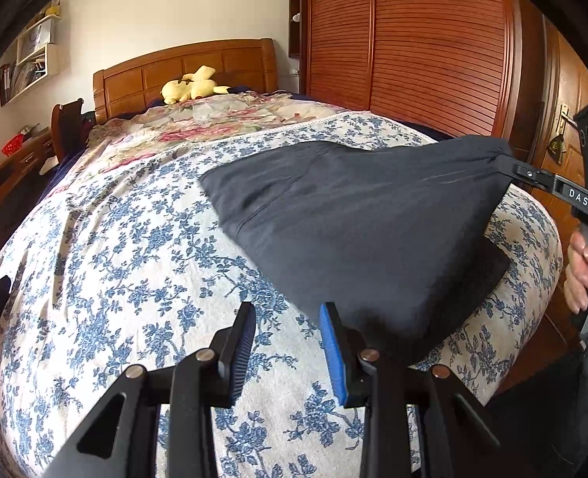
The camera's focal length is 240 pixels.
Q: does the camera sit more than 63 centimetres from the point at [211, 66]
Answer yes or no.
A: Yes.
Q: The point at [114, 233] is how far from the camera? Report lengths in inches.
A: 13.7 inches.
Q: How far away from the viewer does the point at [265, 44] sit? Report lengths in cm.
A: 146.8 centimetres.
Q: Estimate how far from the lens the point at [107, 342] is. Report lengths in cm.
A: 18.6 centimetres.
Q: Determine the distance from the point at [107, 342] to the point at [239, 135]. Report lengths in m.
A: 0.709 metres.
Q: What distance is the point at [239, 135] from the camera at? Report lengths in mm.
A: 730 millimetres.
